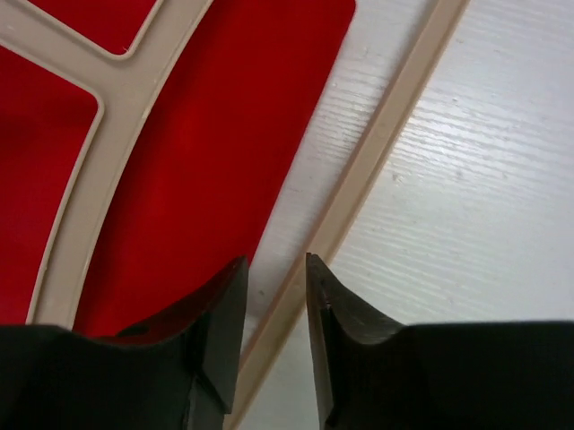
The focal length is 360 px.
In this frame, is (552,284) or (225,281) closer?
(225,281)

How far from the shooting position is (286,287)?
177 mm

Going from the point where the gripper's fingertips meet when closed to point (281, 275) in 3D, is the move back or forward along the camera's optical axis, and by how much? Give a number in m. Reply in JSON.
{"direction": "forward", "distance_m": 0.029}

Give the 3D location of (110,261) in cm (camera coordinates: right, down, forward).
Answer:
(-8.8, 2.1, 17.4)

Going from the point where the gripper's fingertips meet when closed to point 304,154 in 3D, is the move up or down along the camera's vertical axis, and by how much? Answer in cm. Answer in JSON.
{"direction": "up", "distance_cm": 5.1}

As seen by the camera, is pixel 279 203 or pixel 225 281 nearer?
pixel 225 281

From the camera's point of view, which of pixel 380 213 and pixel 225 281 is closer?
pixel 225 281

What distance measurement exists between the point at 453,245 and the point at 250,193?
0.101 meters

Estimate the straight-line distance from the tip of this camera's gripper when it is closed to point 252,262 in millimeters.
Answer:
33

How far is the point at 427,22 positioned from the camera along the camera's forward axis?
0.563ft

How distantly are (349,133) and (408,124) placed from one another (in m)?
0.029

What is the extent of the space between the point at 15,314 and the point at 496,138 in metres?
0.253

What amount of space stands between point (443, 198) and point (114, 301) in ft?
0.556

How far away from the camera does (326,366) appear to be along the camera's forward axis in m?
0.094

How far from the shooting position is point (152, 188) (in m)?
0.170

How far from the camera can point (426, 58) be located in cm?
17.2

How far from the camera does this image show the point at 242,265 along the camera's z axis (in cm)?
14.4

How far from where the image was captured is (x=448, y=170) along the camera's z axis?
171 millimetres

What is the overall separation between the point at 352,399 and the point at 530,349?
0.119 feet

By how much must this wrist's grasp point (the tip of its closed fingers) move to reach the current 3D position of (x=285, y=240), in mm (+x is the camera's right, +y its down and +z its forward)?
(4, -8, 29)

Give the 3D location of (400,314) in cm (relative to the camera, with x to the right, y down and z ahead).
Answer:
(5.5, 4.8, 17.3)

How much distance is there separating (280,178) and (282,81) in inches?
1.81

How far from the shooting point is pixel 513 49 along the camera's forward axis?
0.168 m

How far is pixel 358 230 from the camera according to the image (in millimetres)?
175

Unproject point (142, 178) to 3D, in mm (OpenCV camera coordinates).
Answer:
(-71, -19, 170)
